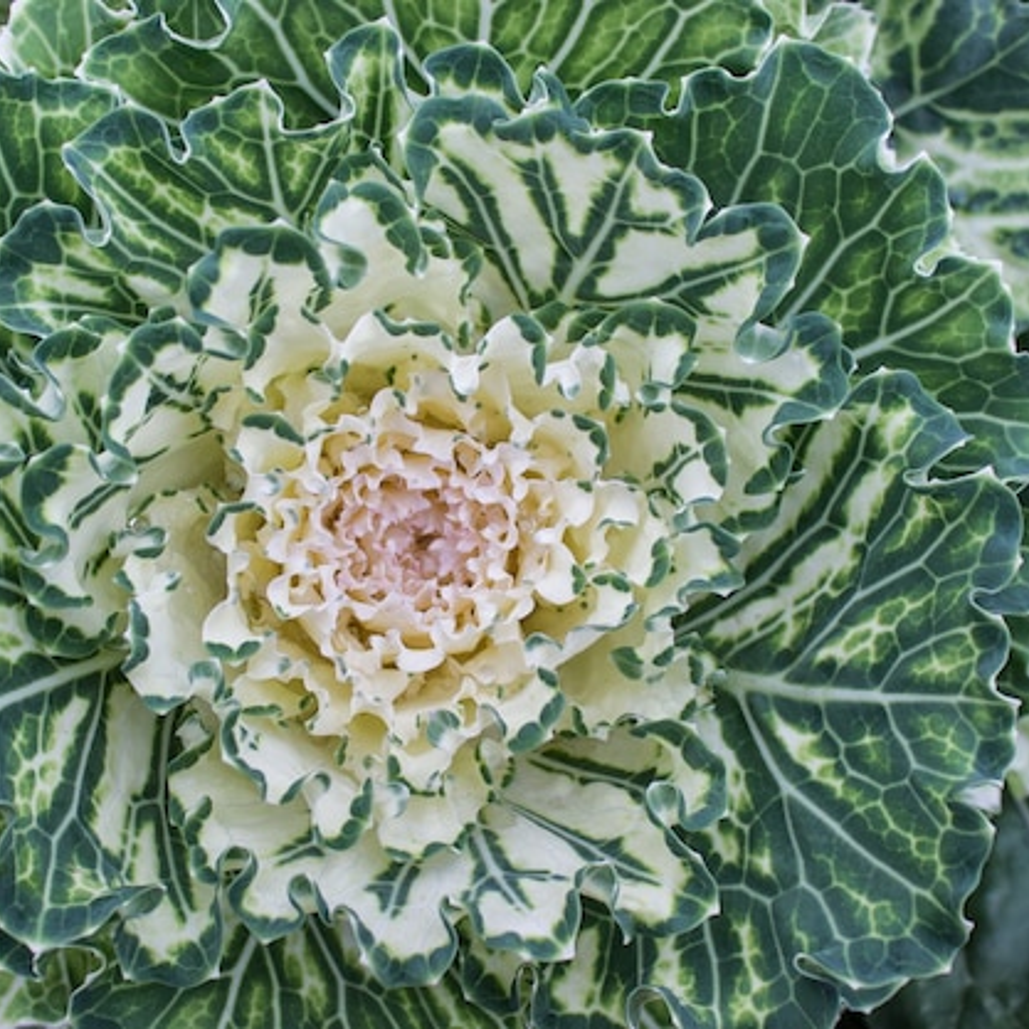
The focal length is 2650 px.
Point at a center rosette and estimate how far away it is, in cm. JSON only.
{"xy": [420, 573], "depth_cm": 56.6}
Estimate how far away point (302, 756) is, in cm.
57.0
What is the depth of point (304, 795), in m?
0.568
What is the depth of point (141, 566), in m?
0.551
